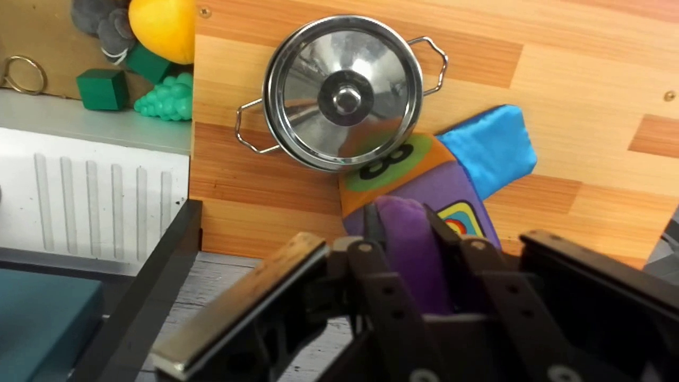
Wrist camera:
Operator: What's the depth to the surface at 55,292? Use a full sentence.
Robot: The z-distance from the camera to the surface at 55,292 is 0.258 m.
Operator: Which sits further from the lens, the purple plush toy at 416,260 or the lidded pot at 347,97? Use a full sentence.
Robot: Of the two, the lidded pot at 347,97 and the purple plush toy at 416,260, the farther is the lidded pot.
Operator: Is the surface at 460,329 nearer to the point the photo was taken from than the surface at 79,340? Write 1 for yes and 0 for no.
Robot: 1
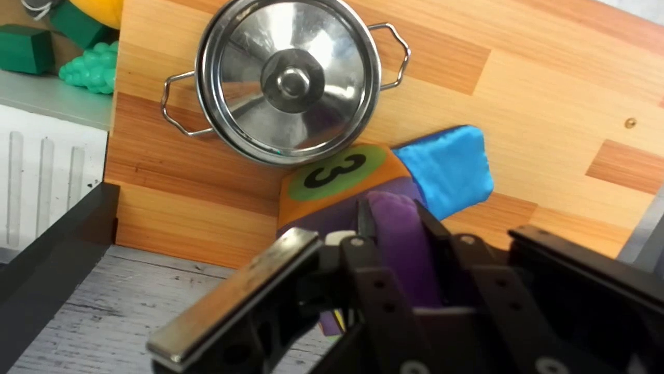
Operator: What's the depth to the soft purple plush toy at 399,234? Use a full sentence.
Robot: The z-distance from the camera to the soft purple plush toy at 399,234 is 0.143 m.
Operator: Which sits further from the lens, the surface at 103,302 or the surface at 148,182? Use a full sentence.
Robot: Of the two, the surface at 148,182 and the surface at 103,302, the farther is the surface at 148,182.
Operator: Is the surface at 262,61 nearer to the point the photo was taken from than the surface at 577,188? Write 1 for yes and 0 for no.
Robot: 1
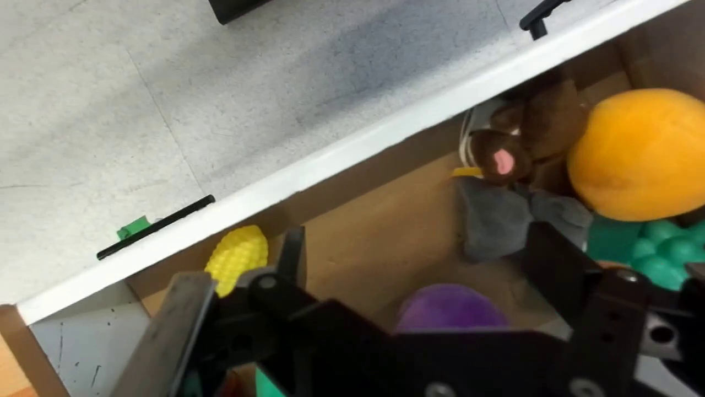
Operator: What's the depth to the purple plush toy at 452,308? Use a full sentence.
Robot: The z-distance from the camera to the purple plush toy at 452,308 is 0.218 m.
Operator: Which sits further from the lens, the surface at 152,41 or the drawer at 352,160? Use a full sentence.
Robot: Of the two, the drawer at 352,160 and the surface at 152,41, the farther is the surface at 152,41.
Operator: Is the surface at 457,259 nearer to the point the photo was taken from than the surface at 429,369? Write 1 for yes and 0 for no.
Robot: 0
